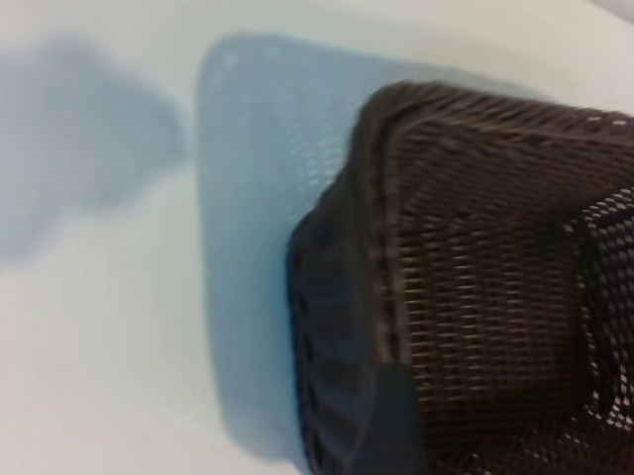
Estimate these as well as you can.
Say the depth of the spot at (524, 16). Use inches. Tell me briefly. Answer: The depth of the spot at (524, 16) is 13.4 inches.
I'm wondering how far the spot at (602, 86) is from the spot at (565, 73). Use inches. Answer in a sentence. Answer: A string stretched from the spot at (565, 73) to the spot at (602, 86) would measure 1.8 inches.
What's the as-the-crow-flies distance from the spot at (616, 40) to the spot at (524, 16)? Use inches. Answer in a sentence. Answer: The spot at (616, 40) and the spot at (524, 16) sit about 4.5 inches from each other.
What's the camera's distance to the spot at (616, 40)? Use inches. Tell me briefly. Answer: The spot at (616, 40) is at a depth of 15.8 inches.
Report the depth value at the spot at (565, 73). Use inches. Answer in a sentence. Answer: Measured from the camera, the spot at (565, 73) is 14.3 inches away.
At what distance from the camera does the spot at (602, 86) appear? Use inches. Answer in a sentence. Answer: The spot at (602, 86) appears at a camera distance of 15.2 inches.
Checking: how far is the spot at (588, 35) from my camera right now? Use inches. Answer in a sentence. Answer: The distance from the camera to the spot at (588, 35) comes out to 15.0 inches.
